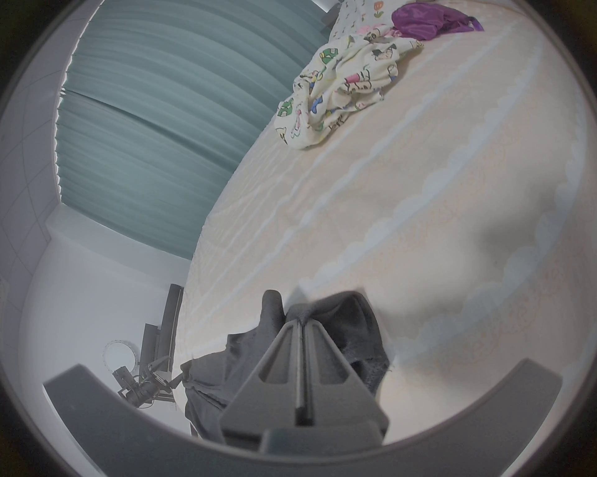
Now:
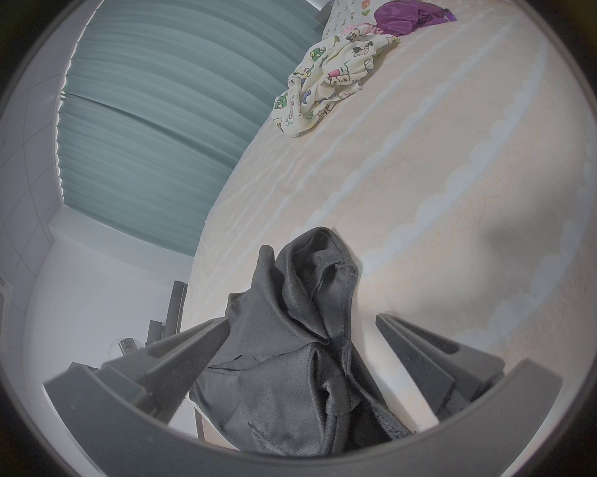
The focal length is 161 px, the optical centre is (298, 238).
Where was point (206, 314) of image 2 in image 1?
[201, 337]
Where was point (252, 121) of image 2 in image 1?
[253, 124]
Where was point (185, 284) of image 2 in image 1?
[181, 288]
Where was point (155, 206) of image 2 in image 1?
[152, 208]
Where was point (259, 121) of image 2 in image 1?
[260, 125]
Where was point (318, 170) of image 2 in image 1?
[332, 203]
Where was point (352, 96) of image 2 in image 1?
[371, 108]
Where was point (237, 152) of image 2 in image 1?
[238, 156]
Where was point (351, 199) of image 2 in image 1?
[378, 258]
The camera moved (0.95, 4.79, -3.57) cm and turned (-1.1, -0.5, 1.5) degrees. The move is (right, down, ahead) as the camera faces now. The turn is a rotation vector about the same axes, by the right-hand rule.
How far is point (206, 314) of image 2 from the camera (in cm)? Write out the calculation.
In image 1: (201, 337)
Lens distortion: too large to triangulate
Estimated depth ≈ 39.5 cm
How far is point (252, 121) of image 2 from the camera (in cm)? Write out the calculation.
In image 1: (253, 124)
Lens distortion: too large to triangulate
Estimated depth ≈ 119.5 cm
